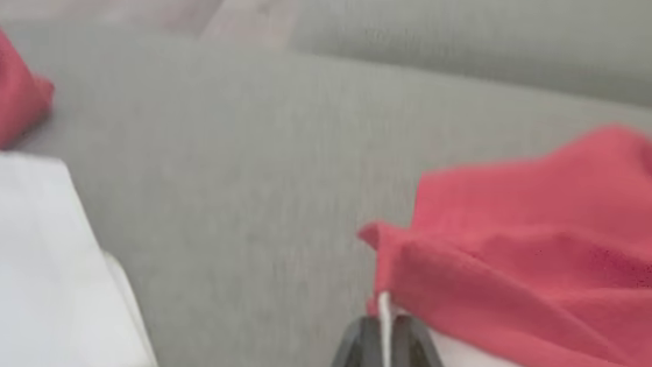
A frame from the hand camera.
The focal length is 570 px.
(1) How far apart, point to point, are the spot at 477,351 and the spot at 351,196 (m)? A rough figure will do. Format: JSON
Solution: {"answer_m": 0.14}
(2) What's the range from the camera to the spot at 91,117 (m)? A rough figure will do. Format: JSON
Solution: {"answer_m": 0.28}
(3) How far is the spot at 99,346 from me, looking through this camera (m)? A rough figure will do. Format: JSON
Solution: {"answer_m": 0.16}
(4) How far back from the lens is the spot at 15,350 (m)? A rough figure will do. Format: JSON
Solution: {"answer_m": 0.17}
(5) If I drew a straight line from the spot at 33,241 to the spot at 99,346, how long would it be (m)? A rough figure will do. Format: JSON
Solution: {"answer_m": 0.05}
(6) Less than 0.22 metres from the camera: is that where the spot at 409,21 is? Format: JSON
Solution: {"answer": false}
